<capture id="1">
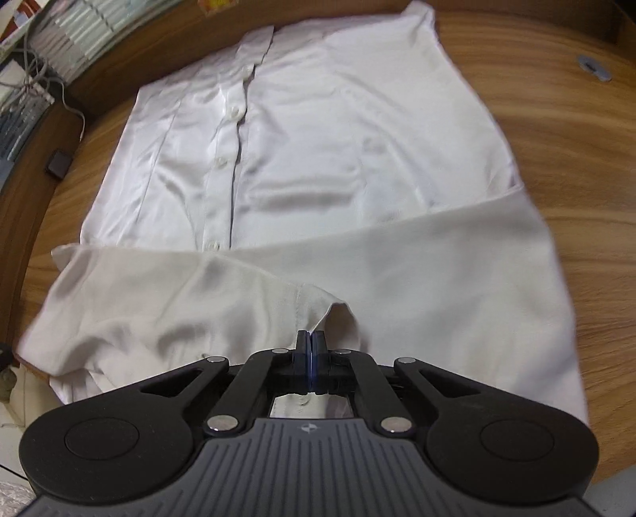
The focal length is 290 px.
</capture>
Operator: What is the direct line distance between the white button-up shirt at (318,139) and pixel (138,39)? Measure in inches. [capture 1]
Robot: 19.2in
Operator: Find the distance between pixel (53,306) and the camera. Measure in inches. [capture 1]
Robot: 11.7in
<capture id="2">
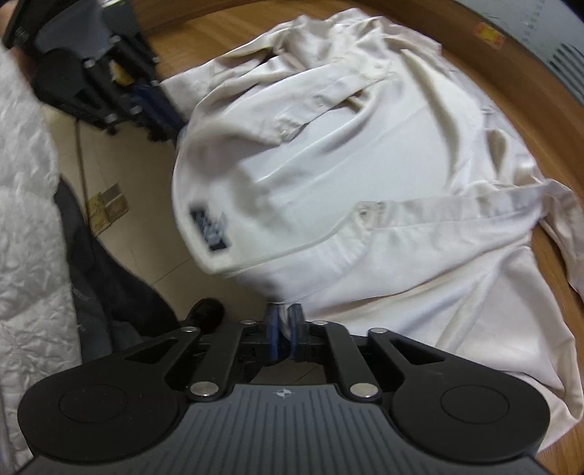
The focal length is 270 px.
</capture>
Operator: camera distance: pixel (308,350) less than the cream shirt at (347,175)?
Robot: yes
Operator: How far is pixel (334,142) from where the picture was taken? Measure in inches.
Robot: 10.5in
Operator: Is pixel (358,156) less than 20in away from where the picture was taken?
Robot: yes
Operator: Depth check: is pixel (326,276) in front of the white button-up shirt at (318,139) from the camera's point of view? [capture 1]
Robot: yes
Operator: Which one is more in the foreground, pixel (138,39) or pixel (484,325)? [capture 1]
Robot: pixel (484,325)
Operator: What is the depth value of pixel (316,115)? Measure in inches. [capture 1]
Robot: 10.7in
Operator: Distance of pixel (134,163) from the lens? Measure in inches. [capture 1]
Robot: 14.3in
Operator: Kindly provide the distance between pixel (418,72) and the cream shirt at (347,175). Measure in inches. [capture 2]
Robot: 10.7in
